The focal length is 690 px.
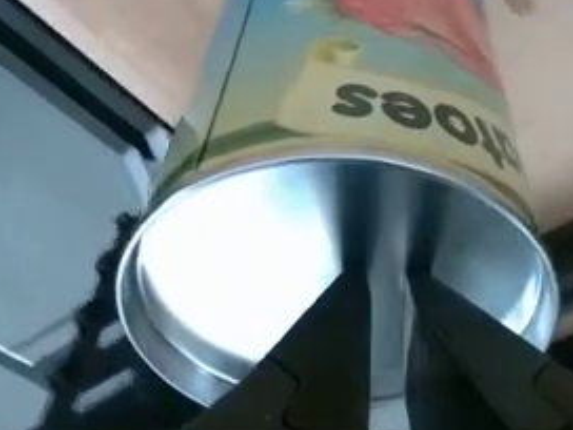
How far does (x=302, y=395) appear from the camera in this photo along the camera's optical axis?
0.219 ft

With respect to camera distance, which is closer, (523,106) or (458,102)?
(458,102)

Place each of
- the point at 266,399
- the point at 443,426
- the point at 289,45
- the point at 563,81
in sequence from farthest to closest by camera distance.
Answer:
the point at 563,81
the point at 289,45
the point at 443,426
the point at 266,399

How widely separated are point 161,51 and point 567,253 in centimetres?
13.1

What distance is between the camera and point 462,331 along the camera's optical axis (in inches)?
3.20

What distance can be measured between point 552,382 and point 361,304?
0.03 metres

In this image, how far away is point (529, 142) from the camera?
190mm

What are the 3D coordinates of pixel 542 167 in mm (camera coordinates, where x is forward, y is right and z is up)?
(194, 75, 14)

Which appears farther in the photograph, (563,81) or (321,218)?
(563,81)

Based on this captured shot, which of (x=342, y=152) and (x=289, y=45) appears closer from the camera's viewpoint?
(x=342, y=152)

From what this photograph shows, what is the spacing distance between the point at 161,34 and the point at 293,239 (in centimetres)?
10.1

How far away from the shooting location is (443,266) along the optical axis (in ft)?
0.33

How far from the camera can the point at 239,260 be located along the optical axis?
0.11 m

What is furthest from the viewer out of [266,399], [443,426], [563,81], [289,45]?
[563,81]

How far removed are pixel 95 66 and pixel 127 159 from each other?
32 millimetres

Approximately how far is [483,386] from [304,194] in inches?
1.51

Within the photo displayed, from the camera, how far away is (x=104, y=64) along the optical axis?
191mm

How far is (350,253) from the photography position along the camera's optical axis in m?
0.10

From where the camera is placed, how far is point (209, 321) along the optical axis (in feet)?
0.38

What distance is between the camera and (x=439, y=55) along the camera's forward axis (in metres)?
0.11

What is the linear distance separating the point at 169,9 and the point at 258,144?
9.9 cm

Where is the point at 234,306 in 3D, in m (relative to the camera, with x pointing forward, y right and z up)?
(0.113, -0.008, -0.015)

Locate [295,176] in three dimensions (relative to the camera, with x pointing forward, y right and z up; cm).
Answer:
(9.5, 0.1, 0.5)
